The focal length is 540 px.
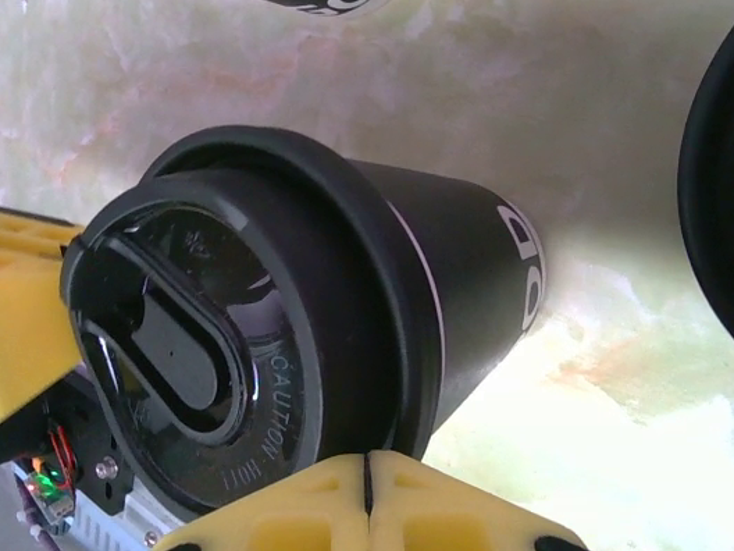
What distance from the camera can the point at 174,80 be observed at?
277mm

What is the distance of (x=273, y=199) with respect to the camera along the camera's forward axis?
97 millimetres

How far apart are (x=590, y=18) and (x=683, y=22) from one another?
0.027 meters

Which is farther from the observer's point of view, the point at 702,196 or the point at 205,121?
the point at 205,121

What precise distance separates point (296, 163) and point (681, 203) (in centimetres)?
6.9

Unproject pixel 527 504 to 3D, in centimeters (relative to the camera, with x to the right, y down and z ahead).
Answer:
(5.9, 8.5, 20.1)

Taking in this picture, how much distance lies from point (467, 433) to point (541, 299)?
6.2cm

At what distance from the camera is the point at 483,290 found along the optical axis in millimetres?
123

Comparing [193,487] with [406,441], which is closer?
[406,441]

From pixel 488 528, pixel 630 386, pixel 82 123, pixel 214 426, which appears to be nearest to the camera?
pixel 488 528

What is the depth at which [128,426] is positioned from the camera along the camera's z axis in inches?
4.95

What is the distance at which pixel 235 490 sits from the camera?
11.1cm

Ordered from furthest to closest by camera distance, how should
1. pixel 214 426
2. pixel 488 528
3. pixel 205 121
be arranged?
1. pixel 205 121
2. pixel 214 426
3. pixel 488 528

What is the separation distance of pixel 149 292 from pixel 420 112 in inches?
5.17

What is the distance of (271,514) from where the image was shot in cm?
7.1

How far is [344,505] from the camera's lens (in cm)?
7.2

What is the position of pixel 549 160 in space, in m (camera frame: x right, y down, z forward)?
(0.062, -0.039, 0.184)

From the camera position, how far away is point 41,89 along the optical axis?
0.344 meters

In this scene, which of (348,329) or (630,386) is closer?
(348,329)

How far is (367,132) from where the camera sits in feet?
0.722

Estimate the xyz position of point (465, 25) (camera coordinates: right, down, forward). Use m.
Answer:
(0.035, -0.090, 0.194)

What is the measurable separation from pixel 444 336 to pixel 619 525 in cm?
13.3

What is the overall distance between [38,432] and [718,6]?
0.415 m
